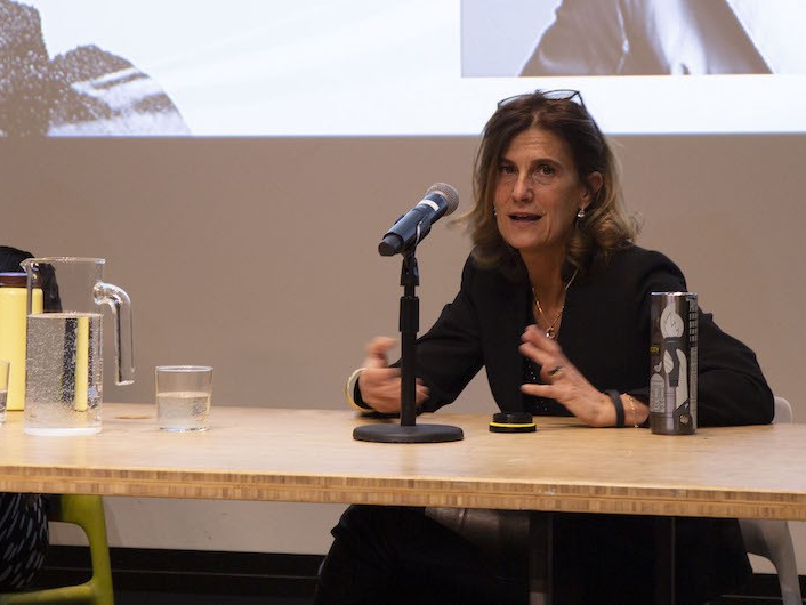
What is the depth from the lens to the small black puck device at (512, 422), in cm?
428.0
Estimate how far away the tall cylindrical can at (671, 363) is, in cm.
417.9
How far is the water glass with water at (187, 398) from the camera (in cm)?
426.8
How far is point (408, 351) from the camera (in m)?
4.137
